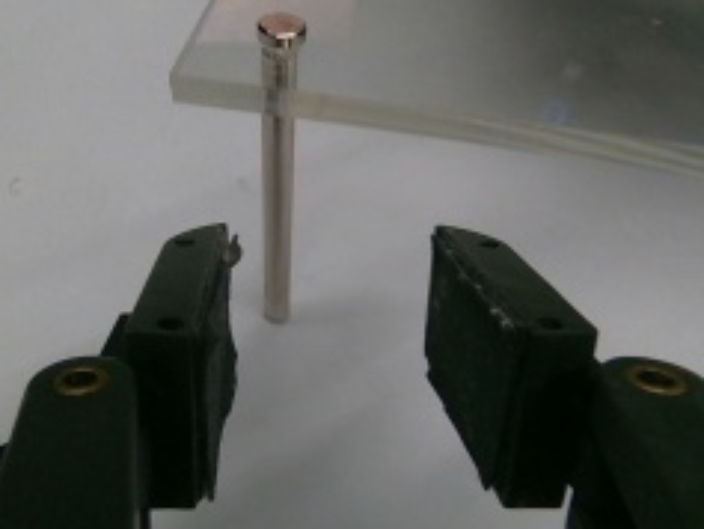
In this image, the depth of the metal standoff post at (277, 176) is roughly 4.8 inches.
In this image, the depth of the surface at (551, 158) is roughly 7.6 inches.
In this image, the depth of the surface at (75, 459) is roughly 2.3 inches.
